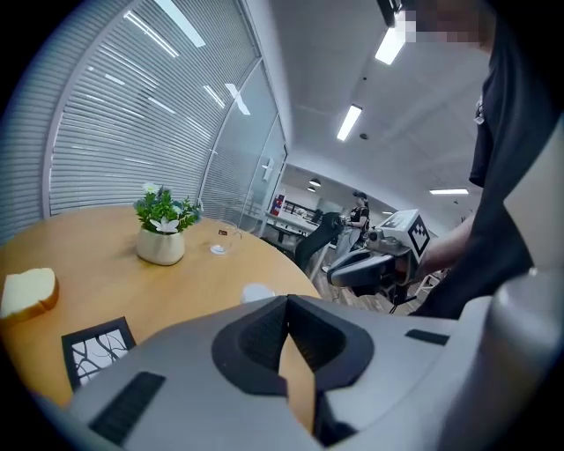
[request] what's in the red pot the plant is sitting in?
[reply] The pot is white; it holds leafy greenery and flowers.
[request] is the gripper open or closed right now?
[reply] The gripper is open, with a gap between its fingertips.
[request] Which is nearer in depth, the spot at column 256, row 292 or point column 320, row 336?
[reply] Pretty sure it's point column 320, row 336.
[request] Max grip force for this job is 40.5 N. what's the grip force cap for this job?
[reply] 40.5 N
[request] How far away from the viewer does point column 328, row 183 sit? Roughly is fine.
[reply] Maybe 389 cm.
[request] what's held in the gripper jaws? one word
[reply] Nothing
